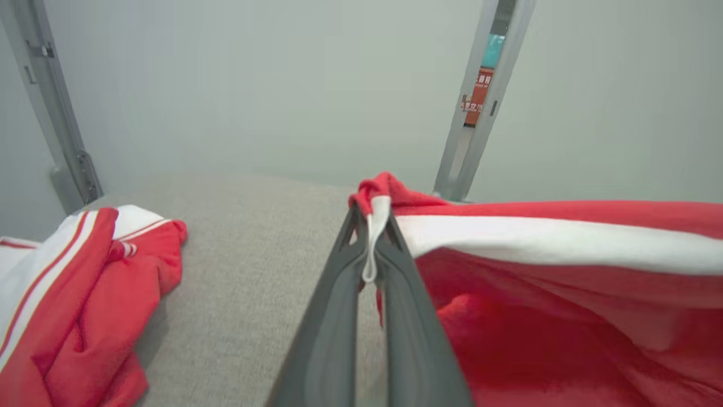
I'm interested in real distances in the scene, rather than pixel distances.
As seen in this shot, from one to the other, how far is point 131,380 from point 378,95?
62.2cm

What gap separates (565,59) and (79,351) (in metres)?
0.851

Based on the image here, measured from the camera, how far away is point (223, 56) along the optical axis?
610 mm

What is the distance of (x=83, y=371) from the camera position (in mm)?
138

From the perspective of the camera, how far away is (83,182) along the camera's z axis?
69.1 centimetres

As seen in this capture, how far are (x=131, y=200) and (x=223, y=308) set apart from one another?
0.250 m

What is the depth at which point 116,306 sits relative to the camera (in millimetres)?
174

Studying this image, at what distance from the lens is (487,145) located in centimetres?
69.0

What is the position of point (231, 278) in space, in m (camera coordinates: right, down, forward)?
(-0.117, 0.076, 0.248)

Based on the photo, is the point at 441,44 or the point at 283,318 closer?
the point at 283,318

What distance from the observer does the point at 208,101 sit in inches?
25.85

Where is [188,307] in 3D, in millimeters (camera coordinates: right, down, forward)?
(-139, 91, 219)

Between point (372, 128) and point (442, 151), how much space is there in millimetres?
190

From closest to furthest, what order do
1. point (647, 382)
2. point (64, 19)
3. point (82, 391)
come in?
1. point (82, 391)
2. point (647, 382)
3. point (64, 19)

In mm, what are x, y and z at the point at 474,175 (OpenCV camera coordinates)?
(302, -52, 730)

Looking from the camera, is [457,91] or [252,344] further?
[457,91]

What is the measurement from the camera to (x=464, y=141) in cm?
70.4

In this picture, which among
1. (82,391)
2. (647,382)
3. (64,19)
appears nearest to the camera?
(82,391)

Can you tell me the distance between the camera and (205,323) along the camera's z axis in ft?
0.688

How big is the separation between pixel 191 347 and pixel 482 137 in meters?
0.694

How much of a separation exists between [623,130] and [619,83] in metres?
0.122

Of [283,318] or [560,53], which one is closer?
[283,318]

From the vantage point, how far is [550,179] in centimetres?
72.7
